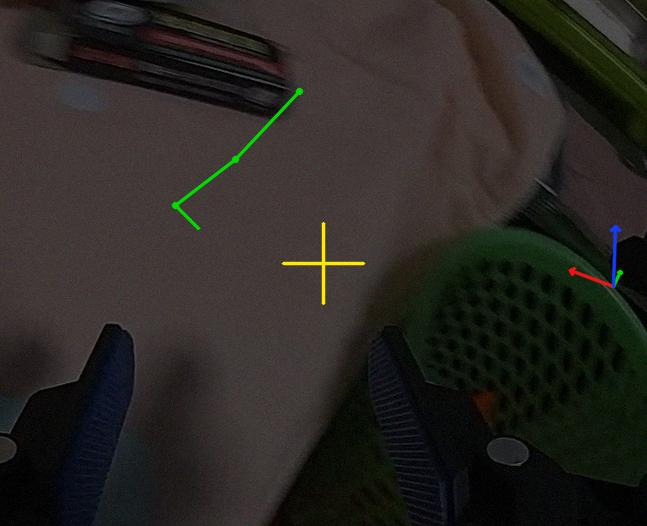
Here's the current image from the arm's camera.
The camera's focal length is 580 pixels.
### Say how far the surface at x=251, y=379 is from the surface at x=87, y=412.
112 mm

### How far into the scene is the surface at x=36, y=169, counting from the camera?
196 mm

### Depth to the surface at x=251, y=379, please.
197 mm

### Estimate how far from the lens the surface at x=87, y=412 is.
86 mm

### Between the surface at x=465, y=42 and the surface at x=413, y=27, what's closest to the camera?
The surface at x=413, y=27

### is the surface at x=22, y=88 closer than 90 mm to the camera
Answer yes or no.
No

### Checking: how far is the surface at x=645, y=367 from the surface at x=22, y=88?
461 mm

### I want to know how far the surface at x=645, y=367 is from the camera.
406 mm

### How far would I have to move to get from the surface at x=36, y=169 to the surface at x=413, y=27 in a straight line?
274 mm

